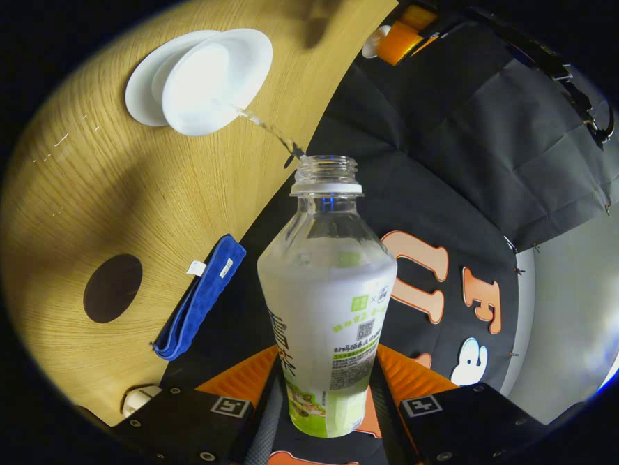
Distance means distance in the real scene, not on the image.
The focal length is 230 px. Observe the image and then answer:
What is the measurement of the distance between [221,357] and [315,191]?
0.542 metres

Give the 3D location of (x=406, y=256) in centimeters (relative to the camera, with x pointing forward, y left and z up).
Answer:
(67.1, -31.5, -8.6)

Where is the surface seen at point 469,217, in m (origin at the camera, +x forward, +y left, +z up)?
(0.838, -0.736, 0.092)

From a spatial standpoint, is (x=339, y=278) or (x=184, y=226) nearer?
(x=339, y=278)

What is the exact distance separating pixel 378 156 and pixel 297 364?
35.10 inches

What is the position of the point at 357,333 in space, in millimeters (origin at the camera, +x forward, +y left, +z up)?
(77, -18, -44)

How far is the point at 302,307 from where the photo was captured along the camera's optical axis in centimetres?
7.5

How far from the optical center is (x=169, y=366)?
395 mm

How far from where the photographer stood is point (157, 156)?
0.155 metres

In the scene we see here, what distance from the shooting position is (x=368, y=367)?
0.093 meters

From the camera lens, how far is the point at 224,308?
1.635 feet

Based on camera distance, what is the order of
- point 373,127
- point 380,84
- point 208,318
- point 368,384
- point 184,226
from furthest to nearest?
point 373,127, point 380,84, point 208,318, point 184,226, point 368,384

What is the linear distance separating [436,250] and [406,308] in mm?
298

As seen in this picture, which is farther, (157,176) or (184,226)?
(184,226)

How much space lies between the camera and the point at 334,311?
7.3cm

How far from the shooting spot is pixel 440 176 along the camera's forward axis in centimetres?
83.1

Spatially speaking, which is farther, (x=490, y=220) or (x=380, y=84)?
(x=490, y=220)

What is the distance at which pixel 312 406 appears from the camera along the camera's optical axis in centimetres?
9.3

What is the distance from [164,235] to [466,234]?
1044mm

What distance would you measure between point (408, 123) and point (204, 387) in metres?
0.950

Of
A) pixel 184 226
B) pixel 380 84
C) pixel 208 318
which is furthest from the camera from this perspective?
pixel 380 84

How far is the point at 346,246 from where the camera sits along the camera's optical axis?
0.080 meters

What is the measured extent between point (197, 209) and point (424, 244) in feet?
2.356
